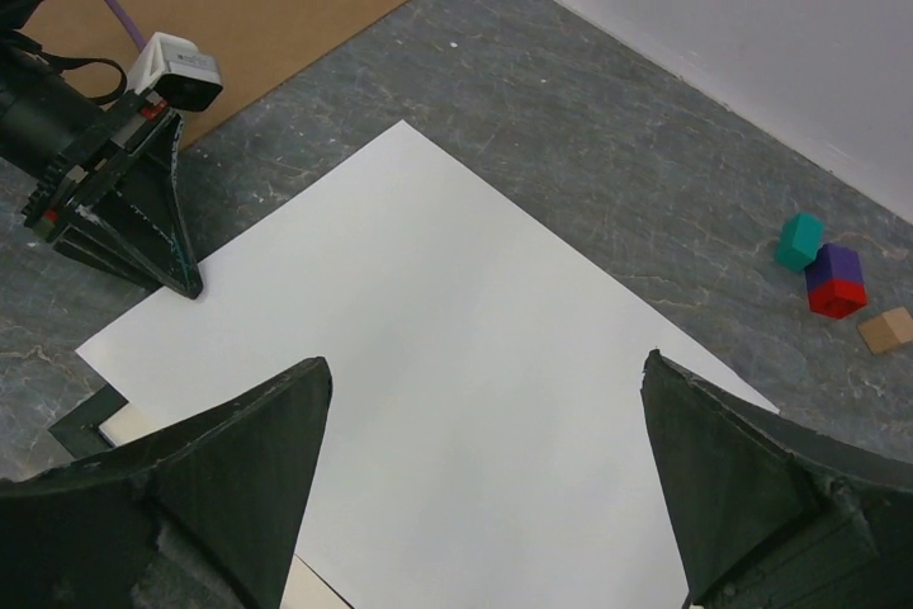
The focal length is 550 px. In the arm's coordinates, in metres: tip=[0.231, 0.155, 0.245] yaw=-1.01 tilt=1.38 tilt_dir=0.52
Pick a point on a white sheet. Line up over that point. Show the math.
White sheet: at (487, 506)
Going straight down, the gripper lands at: (411, 498)
Offset right in the image ~ 0.050 m
Offset up in the image ~ -0.003 m
Image right, in the arm's axes = (cos(yaw), sin(yaw)) = (cos(-1.01), sin(-1.01)) = (0.532, -0.847)
Image up, in the arm's axes = (-sin(yaw), cos(yaw)) = (0.847, 0.532)
Move = offset right * image right + offset up * image up = 0.050 * (0.532, -0.847) + (-0.003) * (0.847, 0.532) = (0.024, -0.044) m
Target = tip + move = (0.231, 0.155) + (0.024, -0.044) = (0.255, 0.111) m
Distance to move = sqrt(0.024**2 + (-0.044)**2) = 0.050 m
Lined up already (within 0.02 m)? 0.050 >= 0.02, so no
